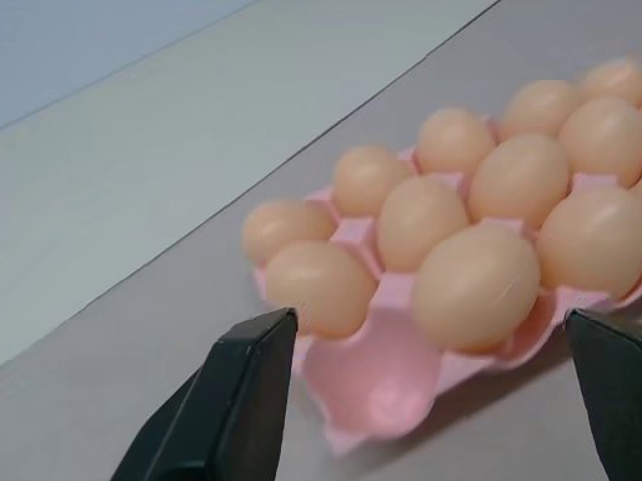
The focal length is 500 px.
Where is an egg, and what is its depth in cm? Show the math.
Pixel: (476, 287)
Opposite edges: (428, 337), (521, 238)
Apparent span = √((521 - 428)² + (337 - 238)²) = 136 px
Real span ≈ 4.6 cm
Distance = focal length · real span / apparent span = 500 · 4.6 / 136 = 16.9 cm
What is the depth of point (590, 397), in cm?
9.4
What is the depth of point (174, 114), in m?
0.443
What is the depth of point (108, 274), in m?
0.282
